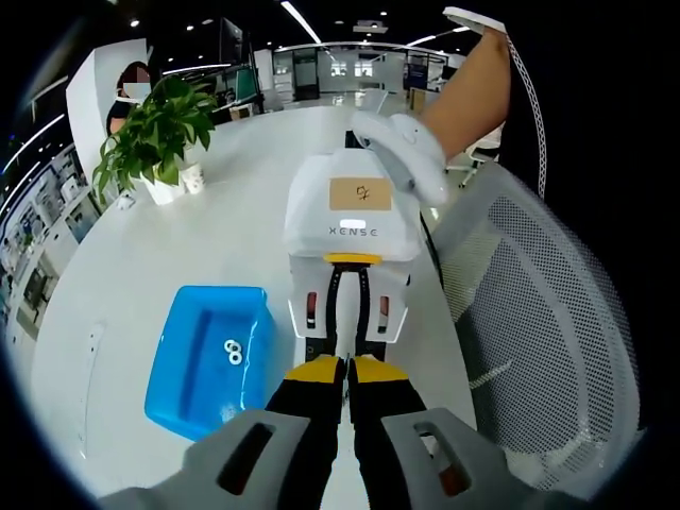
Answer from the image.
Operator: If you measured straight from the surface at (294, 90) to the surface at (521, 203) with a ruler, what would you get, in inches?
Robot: 252.6 inches
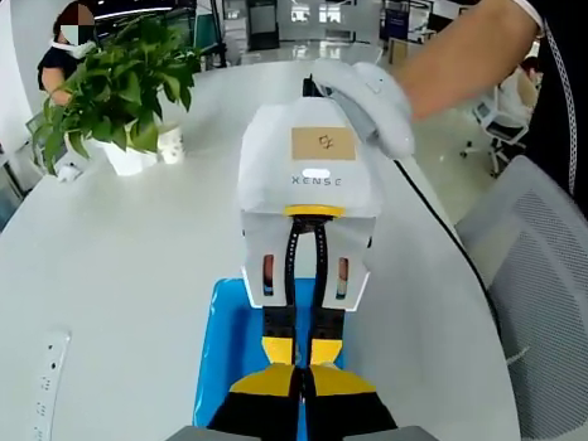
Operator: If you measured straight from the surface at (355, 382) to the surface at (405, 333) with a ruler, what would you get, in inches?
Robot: 8.3 inches
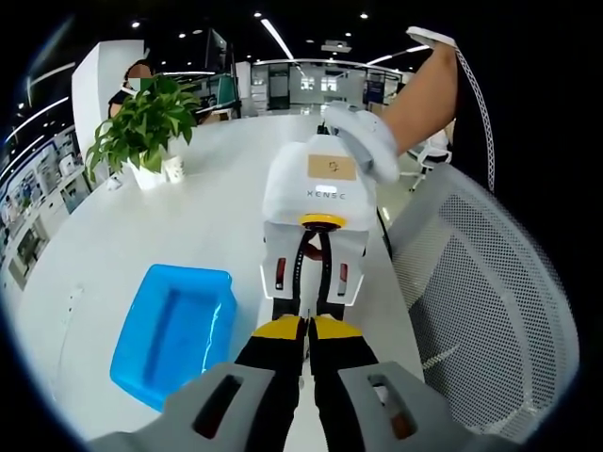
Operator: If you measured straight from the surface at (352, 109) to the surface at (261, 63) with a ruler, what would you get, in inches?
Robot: 258.3 inches
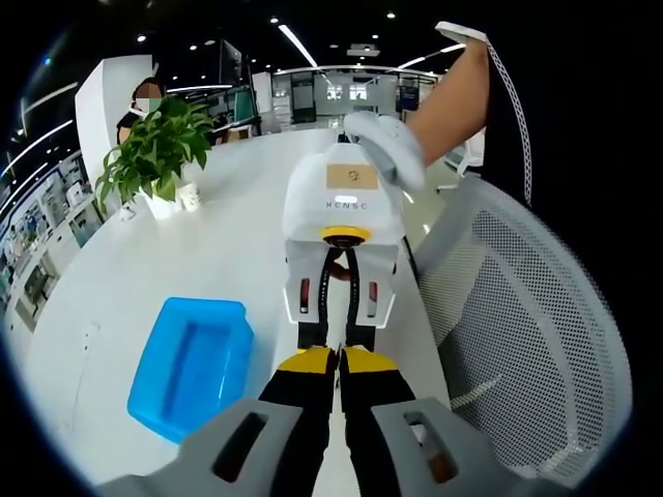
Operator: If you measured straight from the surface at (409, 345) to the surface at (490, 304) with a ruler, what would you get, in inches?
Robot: 4.2 inches
